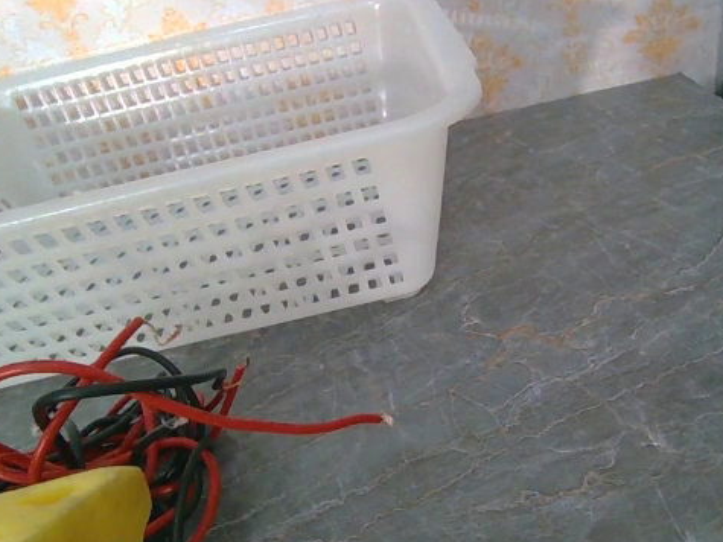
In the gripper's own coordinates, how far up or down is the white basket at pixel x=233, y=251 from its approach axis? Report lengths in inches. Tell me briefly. Go 1.2 in down.
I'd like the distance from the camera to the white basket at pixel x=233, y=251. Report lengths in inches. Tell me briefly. 9.9 in from the camera.
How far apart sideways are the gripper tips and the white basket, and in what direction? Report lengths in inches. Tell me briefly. I'd say 3.6 in left.
